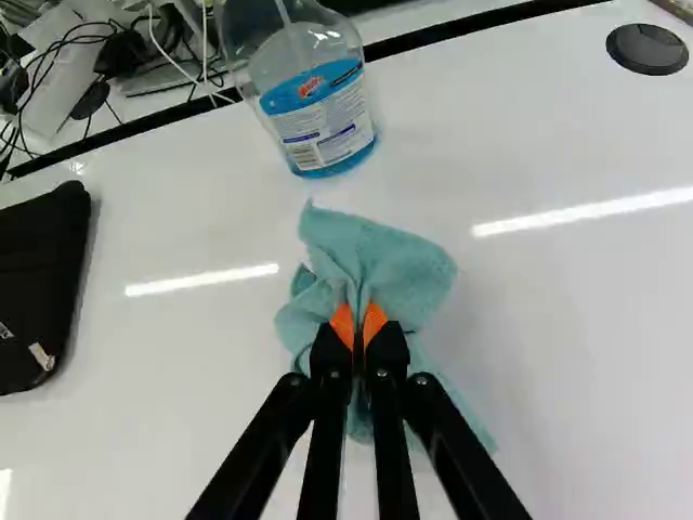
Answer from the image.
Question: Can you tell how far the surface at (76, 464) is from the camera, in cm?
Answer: 26

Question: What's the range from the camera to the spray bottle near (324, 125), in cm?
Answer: 24

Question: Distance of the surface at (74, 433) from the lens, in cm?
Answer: 27

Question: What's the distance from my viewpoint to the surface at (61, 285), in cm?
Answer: 31

